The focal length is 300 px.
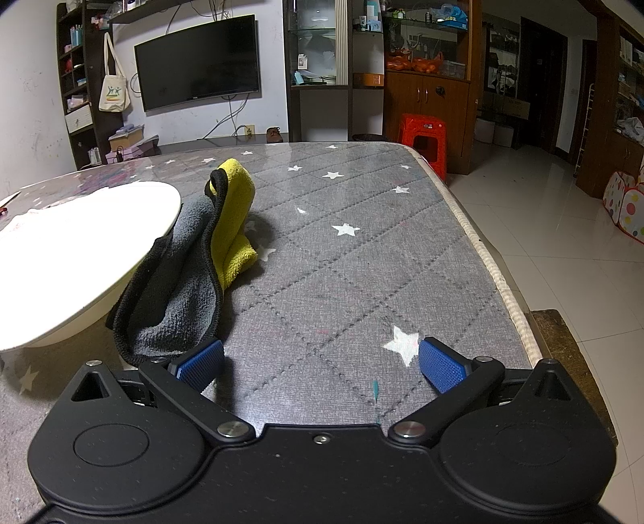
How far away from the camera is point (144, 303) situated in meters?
0.145

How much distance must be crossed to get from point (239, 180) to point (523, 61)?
4.716 metres

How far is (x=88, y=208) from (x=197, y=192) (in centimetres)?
14.0

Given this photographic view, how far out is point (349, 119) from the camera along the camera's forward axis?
71.90 inches

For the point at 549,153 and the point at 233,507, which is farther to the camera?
the point at 549,153

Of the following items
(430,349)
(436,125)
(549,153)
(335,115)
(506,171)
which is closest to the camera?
(430,349)

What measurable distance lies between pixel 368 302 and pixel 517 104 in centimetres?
428.6

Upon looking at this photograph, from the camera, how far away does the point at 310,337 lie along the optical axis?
16.6 centimetres

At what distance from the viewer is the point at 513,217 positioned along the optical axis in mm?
1690

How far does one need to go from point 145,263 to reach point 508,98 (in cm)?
429.7

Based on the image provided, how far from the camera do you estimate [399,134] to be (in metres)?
1.932

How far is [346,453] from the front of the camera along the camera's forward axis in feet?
0.170

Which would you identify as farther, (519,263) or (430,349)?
(519,263)

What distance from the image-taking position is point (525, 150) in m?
3.221

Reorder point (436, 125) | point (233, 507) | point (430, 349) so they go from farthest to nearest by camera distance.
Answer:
point (436, 125), point (430, 349), point (233, 507)

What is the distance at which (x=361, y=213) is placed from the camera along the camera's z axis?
28.5cm

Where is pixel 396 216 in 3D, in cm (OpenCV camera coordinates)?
(7.1, -4.8, 27.9)

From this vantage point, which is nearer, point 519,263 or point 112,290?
point 112,290

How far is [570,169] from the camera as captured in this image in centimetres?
281.8

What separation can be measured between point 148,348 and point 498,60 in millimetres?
4489

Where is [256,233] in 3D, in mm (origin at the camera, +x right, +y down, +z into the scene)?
(-57, -29, 259)

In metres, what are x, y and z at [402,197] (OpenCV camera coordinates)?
(0.088, -0.075, 0.314)

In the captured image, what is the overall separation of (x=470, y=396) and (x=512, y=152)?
4.096 metres
